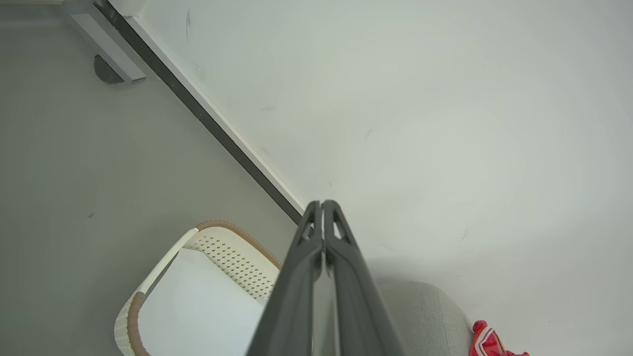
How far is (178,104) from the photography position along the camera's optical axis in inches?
25.72

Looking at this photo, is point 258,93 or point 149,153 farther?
point 258,93

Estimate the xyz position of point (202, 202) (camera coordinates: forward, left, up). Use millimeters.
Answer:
(586, 279, -34)

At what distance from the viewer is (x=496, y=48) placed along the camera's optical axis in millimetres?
461

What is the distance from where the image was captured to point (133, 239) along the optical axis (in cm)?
43.8

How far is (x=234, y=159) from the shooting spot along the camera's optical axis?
73.1cm

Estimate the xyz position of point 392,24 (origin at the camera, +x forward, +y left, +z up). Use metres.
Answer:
(0.479, -0.152, 0.332)

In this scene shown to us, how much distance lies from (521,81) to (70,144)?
2.905ft

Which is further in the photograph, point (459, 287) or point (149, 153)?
point (459, 287)

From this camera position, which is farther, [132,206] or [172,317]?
[132,206]

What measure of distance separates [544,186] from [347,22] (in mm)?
613

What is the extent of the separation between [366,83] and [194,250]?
50.6 cm

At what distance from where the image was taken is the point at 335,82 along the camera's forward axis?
562 millimetres

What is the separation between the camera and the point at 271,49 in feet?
1.812

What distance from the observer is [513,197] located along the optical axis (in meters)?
0.615

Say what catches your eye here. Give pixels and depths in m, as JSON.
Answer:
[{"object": "basket", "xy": [217, 247], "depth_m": 0.470}]

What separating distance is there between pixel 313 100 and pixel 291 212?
0.371 metres

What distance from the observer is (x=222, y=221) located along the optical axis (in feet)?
1.400
